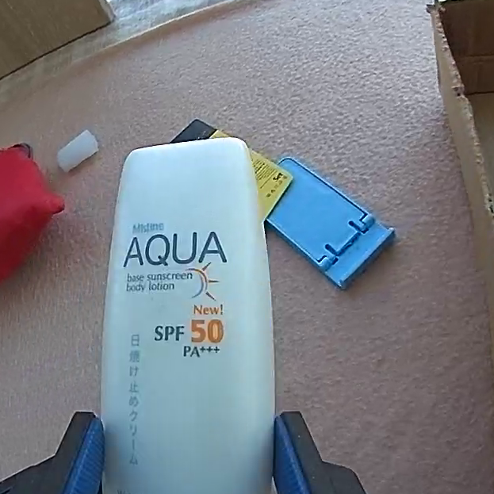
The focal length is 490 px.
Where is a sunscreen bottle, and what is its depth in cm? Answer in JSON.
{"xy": [189, 344], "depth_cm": 11.6}
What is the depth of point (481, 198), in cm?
14.7
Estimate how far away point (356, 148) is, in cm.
24.0
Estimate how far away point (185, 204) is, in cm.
12.5
